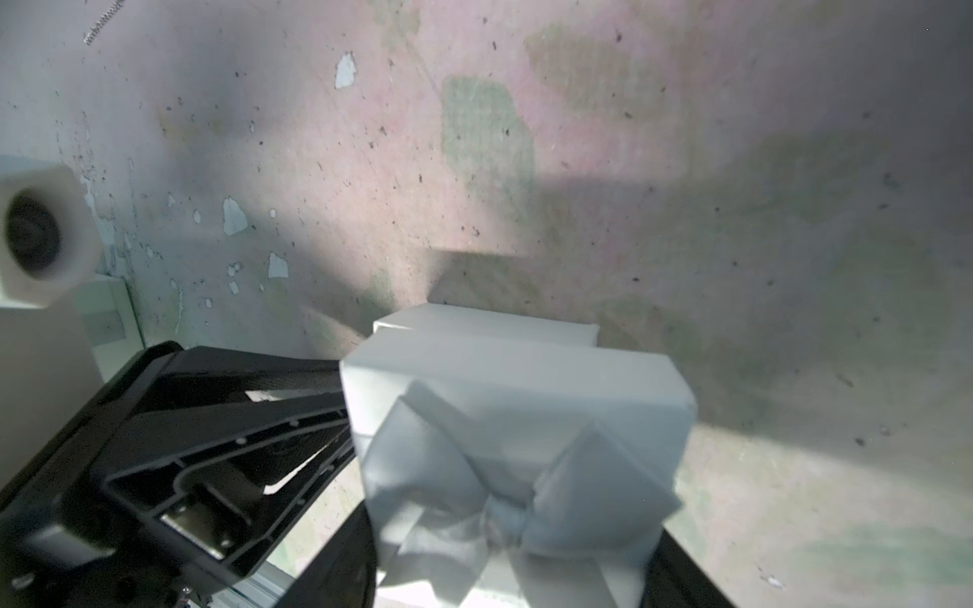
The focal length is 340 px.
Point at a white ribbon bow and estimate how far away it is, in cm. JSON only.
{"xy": [599, 505], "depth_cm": 6.4}
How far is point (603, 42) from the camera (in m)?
0.099
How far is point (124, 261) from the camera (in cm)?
23.5
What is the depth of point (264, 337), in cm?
19.5
